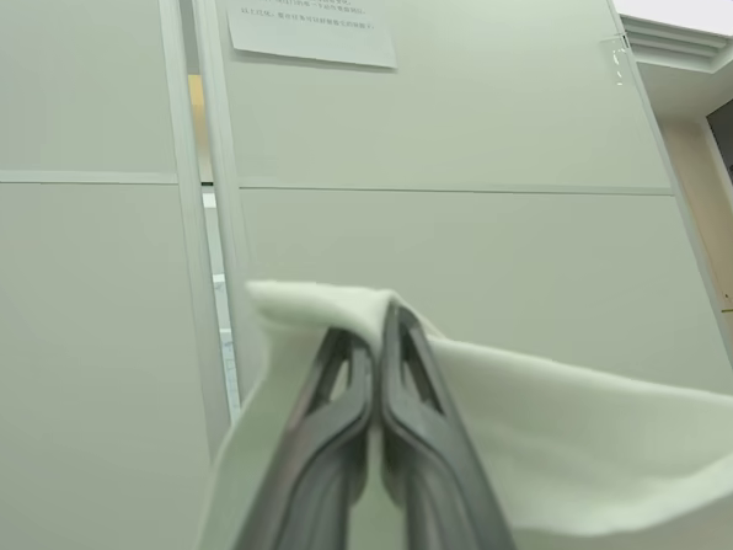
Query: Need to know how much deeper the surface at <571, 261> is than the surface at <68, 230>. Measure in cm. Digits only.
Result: 36.3
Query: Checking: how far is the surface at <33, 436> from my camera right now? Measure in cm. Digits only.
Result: 65.3
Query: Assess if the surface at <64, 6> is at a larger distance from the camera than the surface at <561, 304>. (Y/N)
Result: N
